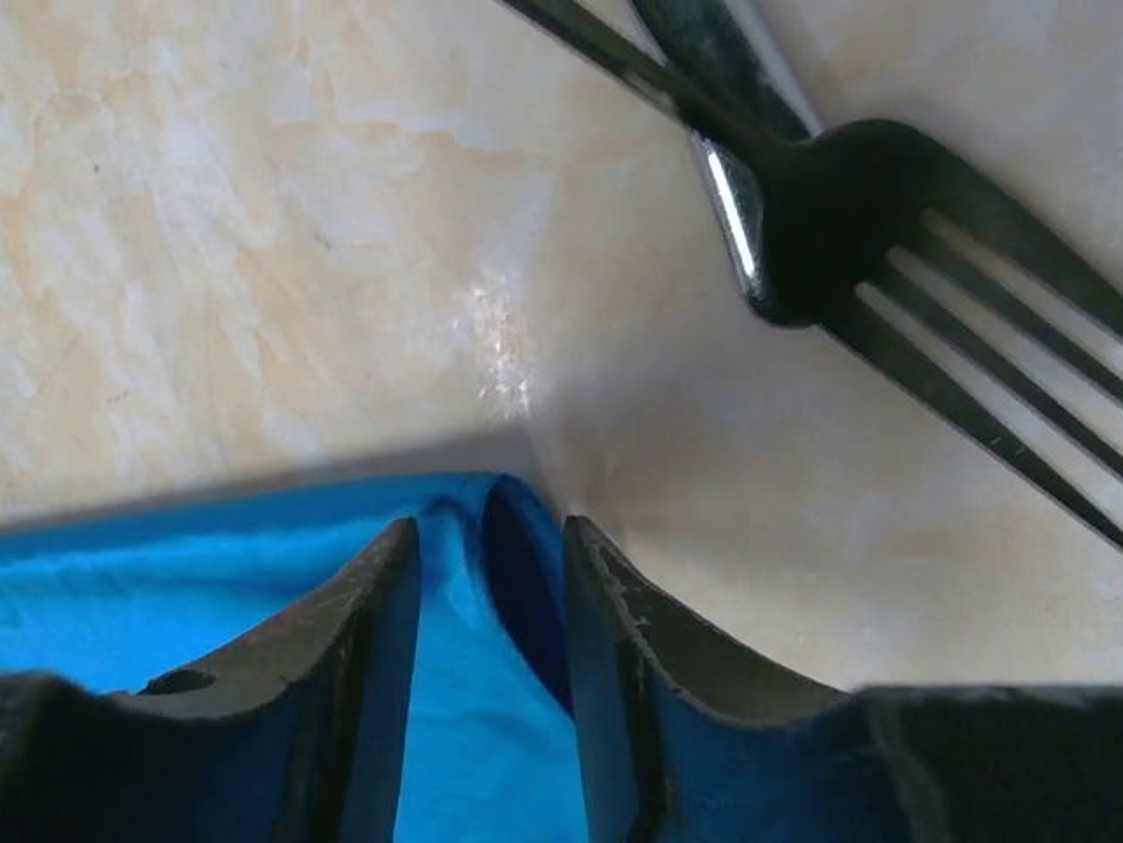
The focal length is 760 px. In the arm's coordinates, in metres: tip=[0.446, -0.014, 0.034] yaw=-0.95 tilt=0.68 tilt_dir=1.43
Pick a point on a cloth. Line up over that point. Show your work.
Cloth: pixel (99, 601)
Spot straight below the gripper: (517, 508)
Gap right in the picture ≈ -0.177 m
Gap up in the picture ≈ -0.092 m
Picture right, in the arm's axes = (cos(yaw), sin(yaw)) = (cos(-0.95), sin(-0.95)) = (0.582, -0.813)
Picture up, in the arm's axes = (-sin(yaw), cos(yaw)) = (0.813, 0.582)
Move = gap right × picture right + gap up × picture up = -0.177 × (0.582, -0.813) + (-0.092) × (0.813, 0.582) = (-0.178, 0.090) m
Target = tip + move = (0.446, -0.014) + (-0.178, 0.090) = (0.268, 0.076) m
Distance to move = √((-0.178)² + 0.090²) = 0.199 m
Lined up before moving (within 0.02 m)? 0.199 ≥ 0.02, so no
